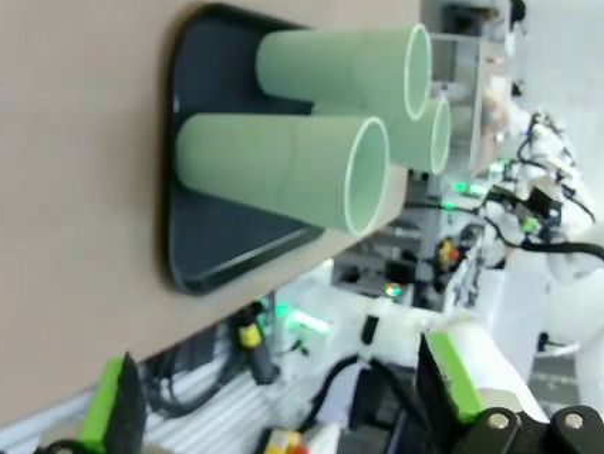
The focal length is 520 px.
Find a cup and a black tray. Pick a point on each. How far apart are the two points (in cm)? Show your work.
Cup: at (317, 171), depth ≈ 35.2 cm
Black tray: at (219, 239), depth ≈ 49.7 cm
Offset in the image plane ≈ 9.9 cm
Depth offset = 49.7 − 35.2 = 14.5 cm
Distance = √(offset in the image plane² + depth offset²) = √(9.9² + 14.5²) = 17.6 cm
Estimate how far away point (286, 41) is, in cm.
49.7
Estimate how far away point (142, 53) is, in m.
0.39
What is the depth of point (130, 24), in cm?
36.9
